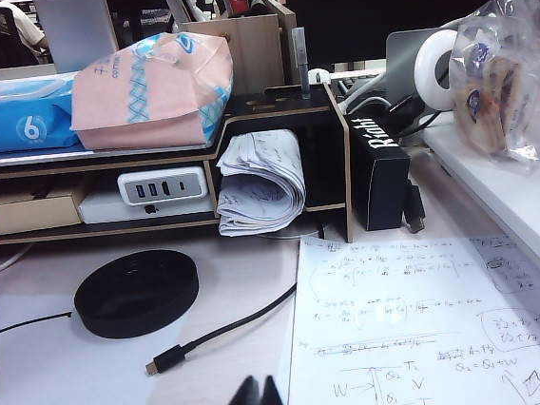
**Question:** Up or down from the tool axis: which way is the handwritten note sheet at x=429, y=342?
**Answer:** Down

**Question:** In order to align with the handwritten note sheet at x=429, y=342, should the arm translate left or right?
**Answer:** Right

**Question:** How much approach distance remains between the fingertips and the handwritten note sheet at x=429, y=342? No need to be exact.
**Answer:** 15 centimetres

